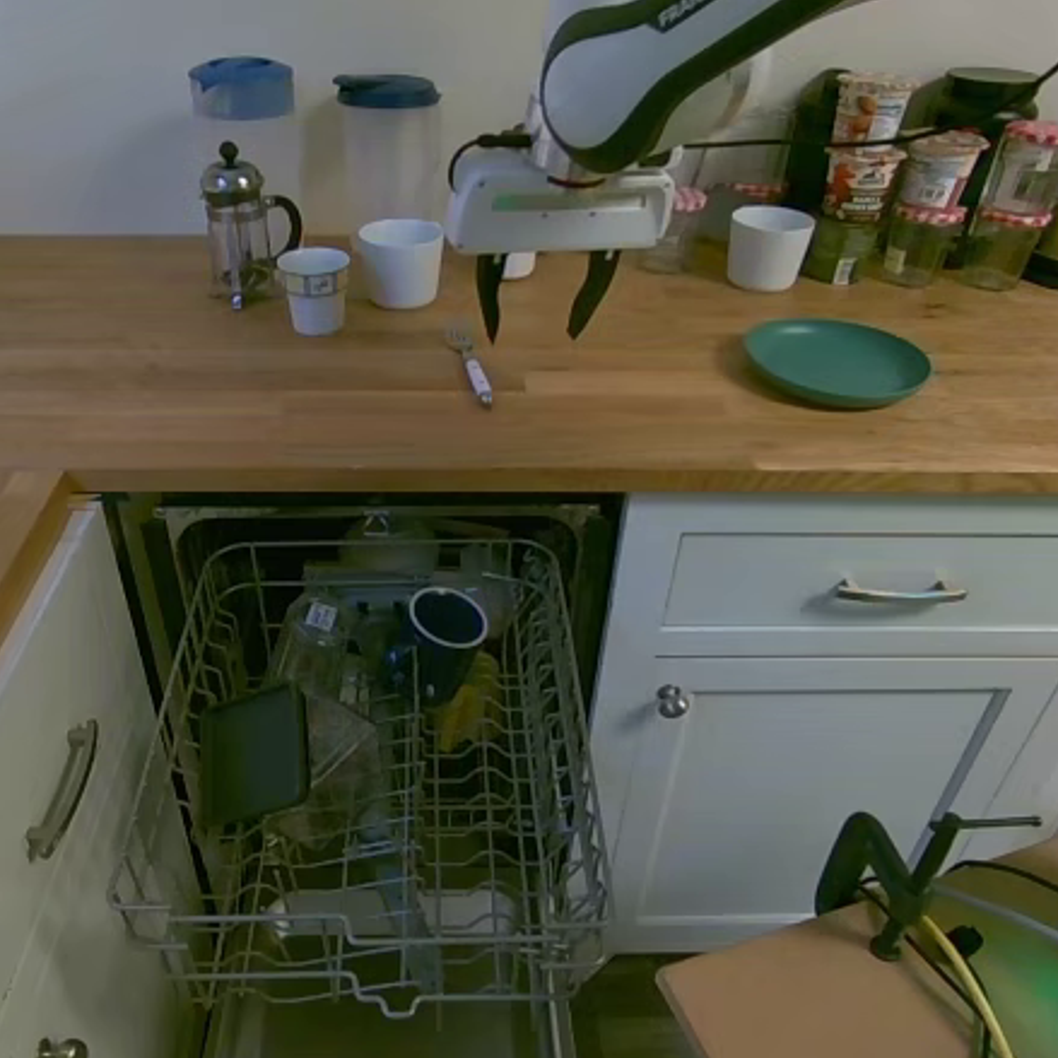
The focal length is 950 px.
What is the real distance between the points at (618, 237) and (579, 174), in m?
0.094
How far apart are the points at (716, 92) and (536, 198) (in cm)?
18.9
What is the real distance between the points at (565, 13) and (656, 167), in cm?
14.7
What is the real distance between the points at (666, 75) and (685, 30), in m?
0.026
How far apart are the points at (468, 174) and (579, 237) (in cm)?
11.8
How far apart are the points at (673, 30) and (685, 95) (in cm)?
3.9
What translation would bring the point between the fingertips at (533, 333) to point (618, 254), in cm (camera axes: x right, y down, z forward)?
6.9, -5.8, -5.6
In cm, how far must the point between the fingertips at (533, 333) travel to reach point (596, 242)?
11.0
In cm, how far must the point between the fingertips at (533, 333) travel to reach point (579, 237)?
11.1
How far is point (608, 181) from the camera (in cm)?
79.5
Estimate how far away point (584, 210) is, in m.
0.810
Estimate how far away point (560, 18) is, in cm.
69.5
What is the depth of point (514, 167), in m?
0.768
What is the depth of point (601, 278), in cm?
87.4
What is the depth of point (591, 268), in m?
0.870
